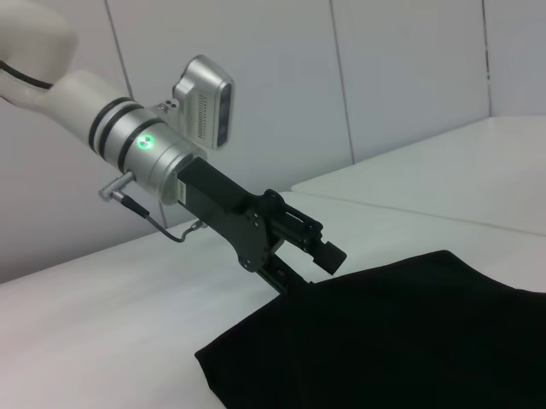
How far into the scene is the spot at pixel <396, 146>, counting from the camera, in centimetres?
Around 108.5 cm.
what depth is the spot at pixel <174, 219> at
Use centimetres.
About 87.4 cm.
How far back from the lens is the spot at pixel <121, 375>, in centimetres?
Its depth is about 41.2 cm.
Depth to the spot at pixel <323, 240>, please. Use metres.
0.627 m from the camera.
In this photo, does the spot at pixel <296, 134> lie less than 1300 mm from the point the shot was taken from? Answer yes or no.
yes
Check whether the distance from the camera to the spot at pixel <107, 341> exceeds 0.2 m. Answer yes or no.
yes
